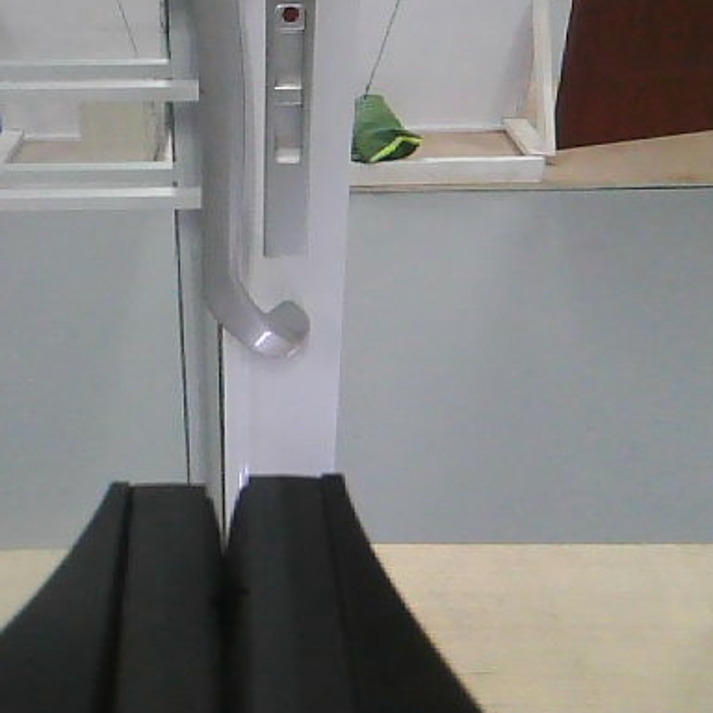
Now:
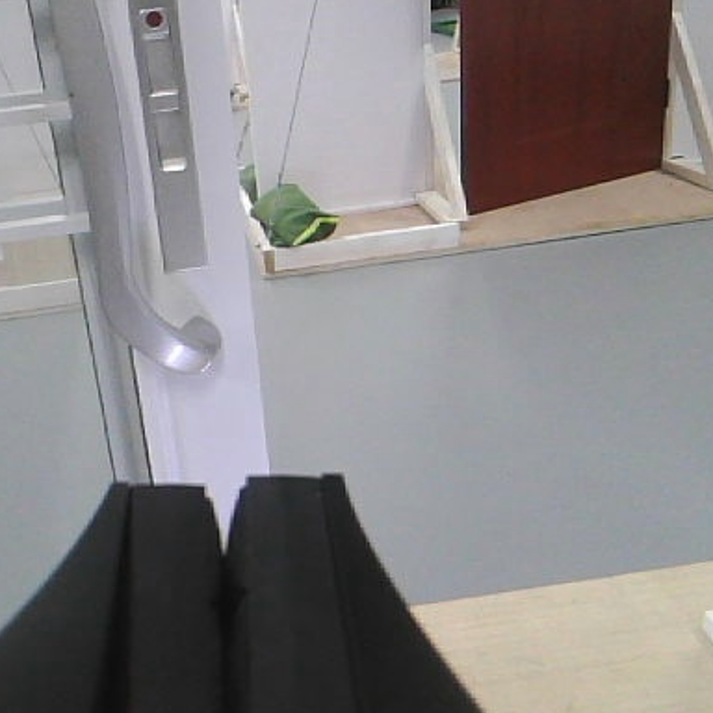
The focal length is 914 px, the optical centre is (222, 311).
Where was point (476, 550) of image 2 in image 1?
[510, 496]
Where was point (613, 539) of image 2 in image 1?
[648, 505]
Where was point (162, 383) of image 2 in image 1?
[245, 358]
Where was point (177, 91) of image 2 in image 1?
[302, 87]
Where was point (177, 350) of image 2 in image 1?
[265, 335]
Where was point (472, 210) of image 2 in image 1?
[561, 145]
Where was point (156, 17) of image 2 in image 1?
[293, 13]
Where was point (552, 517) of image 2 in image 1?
[591, 474]
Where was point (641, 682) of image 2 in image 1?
[652, 650]
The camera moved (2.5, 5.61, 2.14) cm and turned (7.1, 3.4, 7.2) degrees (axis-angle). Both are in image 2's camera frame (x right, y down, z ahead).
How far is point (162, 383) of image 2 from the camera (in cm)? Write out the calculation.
Same point in image 1: (245, 358)
Lens distortion: small
With the camera's turn undone = (245, 358) rotated by (-7.1, -3.4, -7.2) degrees = (204, 473)
Shift in y = 473 - 383 = 90 px
Pixels from centre = 473 - 311 = 162 px
Depth = (focal length * move down - pixels from centre * move ahead) / shift = (914 * 5.61 - 162 * 2.14) / 90 = (5127.54 - 346.68) / 90 = 4780.86 / 90 = 53.1 cm
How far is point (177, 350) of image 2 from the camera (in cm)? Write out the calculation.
Same point in image 1: (265, 335)
Lens distortion: small
With the camera's turn undone = (265, 335) rotated by (-7.1, -3.4, -7.2) degrees = (221, 447)
Shift in y = 447 - 350 = 97 px
Pixels from centre = 447 - 311 = 136 px
Depth = (focal length * move down - pixels from centre * move ahead) / shift = (914 * 5.61 - 136 * 2.14) / 97 = (5127.54 - 291.04) / 97 = 4836.5 / 97 = 49.9 cm
